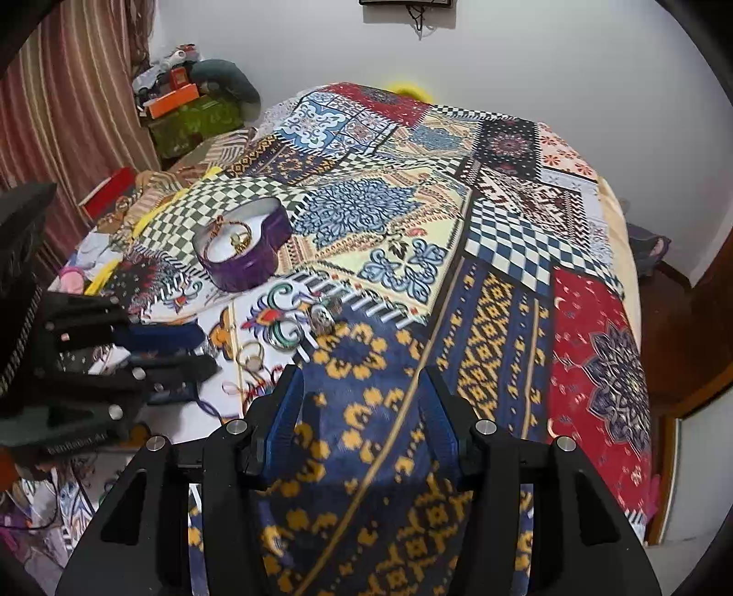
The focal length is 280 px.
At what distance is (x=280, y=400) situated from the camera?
0.303ft

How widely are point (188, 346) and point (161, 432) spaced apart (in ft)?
0.195

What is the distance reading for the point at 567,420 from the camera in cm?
13.1

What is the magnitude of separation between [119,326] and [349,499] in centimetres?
16.0

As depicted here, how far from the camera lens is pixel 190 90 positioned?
953mm

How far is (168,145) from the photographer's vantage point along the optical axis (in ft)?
4.004

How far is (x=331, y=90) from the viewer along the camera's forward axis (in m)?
0.533

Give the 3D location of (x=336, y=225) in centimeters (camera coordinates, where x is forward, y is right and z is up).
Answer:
(26.8, -2.0, 7.5)

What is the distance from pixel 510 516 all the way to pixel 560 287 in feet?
0.728

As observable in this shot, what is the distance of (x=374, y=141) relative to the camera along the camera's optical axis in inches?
19.14

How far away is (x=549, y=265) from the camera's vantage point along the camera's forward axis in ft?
0.697

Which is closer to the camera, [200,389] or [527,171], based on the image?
[200,389]

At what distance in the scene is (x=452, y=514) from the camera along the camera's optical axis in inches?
3.67

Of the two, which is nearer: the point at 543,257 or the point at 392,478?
the point at 392,478

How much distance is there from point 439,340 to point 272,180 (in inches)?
13.48

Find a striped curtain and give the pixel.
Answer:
[68,106]

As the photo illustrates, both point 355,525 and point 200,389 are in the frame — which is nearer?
point 355,525

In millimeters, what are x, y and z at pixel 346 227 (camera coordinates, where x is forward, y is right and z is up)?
(263, -11, 72)
